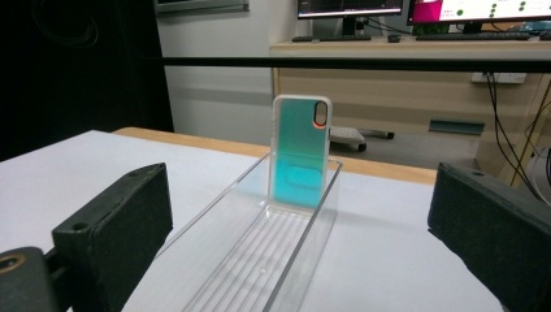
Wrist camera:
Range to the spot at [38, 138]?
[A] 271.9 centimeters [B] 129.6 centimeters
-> [B] 129.6 centimeters
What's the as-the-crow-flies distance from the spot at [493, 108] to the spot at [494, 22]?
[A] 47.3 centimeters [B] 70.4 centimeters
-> [A] 47.3 centimeters
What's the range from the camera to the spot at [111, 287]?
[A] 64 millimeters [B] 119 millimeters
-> [A] 64 millimeters
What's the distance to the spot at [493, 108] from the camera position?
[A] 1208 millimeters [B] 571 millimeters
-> [A] 1208 millimeters
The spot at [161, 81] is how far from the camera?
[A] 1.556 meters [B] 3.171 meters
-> [A] 1.556 meters
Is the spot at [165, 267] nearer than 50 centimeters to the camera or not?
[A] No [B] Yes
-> [B] Yes
